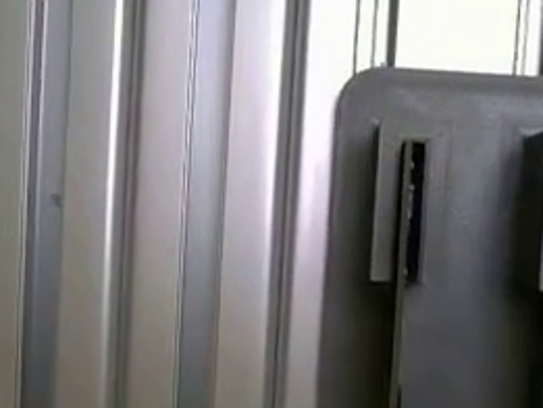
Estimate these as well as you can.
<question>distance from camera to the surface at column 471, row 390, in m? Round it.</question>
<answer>0.19</answer>
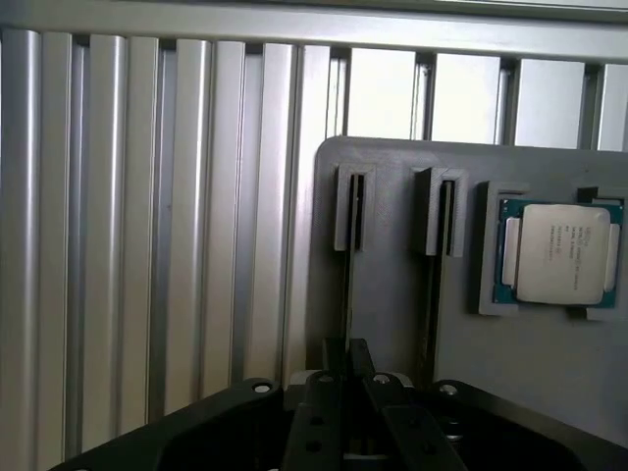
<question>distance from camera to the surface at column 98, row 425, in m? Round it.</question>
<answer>0.19</answer>
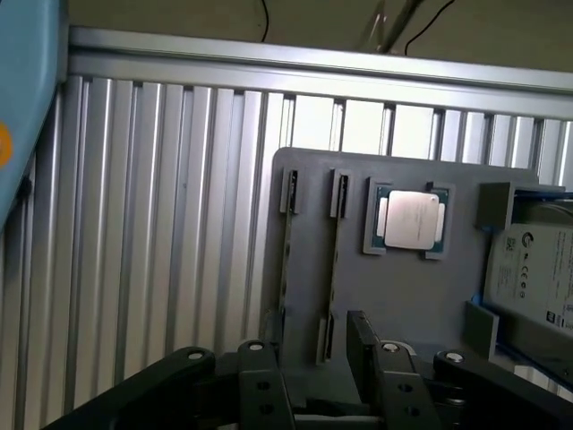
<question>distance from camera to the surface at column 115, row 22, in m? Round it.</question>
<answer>1.11</answer>
